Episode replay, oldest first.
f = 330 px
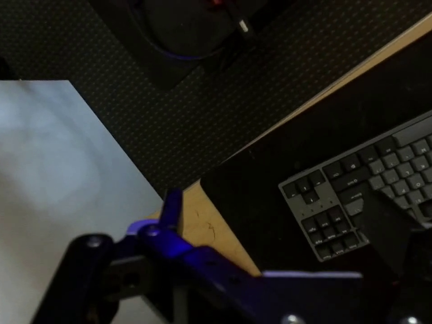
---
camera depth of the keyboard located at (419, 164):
42.9cm
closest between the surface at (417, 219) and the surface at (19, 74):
the surface at (417, 219)
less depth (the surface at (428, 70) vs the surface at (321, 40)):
the surface at (428, 70)
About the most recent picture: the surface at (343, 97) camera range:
45.5cm
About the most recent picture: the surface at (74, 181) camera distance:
105.6cm
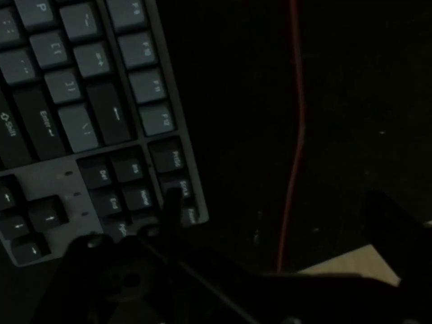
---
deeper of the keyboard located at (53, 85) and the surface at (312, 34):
the surface at (312, 34)
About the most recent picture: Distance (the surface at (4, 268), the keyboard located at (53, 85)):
14.4cm
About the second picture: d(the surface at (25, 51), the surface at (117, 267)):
11.7cm
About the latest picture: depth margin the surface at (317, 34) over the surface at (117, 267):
11.0cm
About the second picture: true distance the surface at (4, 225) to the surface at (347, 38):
24.2cm
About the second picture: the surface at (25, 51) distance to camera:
15.7cm
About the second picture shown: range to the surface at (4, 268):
22.7cm
